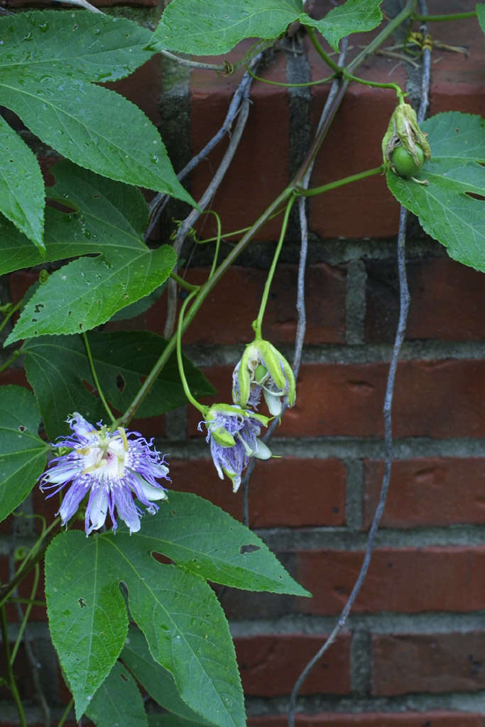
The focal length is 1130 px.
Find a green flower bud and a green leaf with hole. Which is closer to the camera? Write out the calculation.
Green flower bud: at (263, 378), depth ≈ 62.8 cm
Green leaf with hole: at (112, 371), depth ≈ 70.3 cm
Depths: 62.8 < 70.3
Closer to the camera: green flower bud
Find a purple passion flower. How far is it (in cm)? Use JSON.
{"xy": [105, 474], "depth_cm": 62.2}
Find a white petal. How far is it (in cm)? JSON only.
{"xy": [98, 509], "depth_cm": 62.4}
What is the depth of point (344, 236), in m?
0.759
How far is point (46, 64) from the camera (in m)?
0.639
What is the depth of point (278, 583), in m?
0.628
